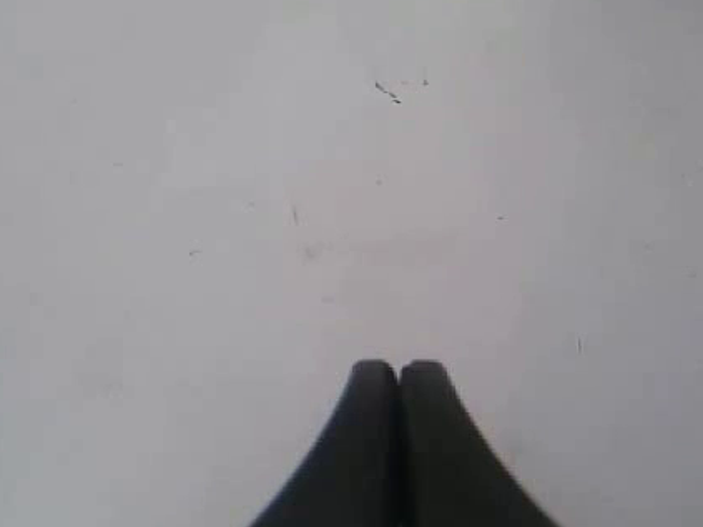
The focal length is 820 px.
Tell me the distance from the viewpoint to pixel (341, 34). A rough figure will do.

The camera is 33 centimeters from pixel (341, 34).

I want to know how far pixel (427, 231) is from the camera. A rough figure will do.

28 centimeters, roughly.

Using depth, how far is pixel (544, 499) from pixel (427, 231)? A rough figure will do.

Looks like 9 centimeters.

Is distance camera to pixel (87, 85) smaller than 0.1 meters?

no

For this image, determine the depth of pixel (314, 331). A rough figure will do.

Roughly 25 centimeters.

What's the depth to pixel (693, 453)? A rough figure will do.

24 centimeters, roughly.

